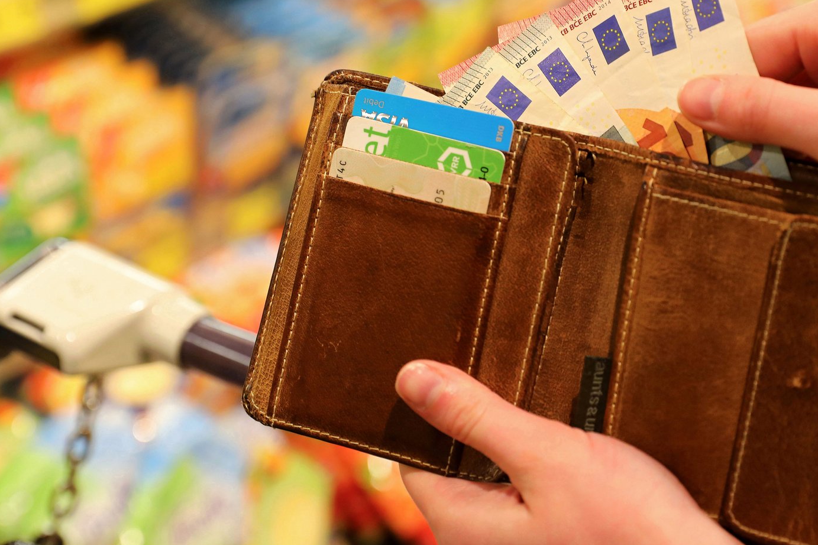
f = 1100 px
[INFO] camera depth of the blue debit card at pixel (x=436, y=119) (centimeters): 36.2
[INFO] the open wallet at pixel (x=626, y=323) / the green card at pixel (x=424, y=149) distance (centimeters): 8.8
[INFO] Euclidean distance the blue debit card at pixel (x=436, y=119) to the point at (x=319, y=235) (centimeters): 5.6
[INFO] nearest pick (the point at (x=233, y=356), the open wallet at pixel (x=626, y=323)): open wallet at pixel (x=626, y=323)
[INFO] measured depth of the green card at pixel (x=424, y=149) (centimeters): 36.4
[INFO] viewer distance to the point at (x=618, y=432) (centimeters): 36.4
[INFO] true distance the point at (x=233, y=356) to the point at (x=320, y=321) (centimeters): 6.8
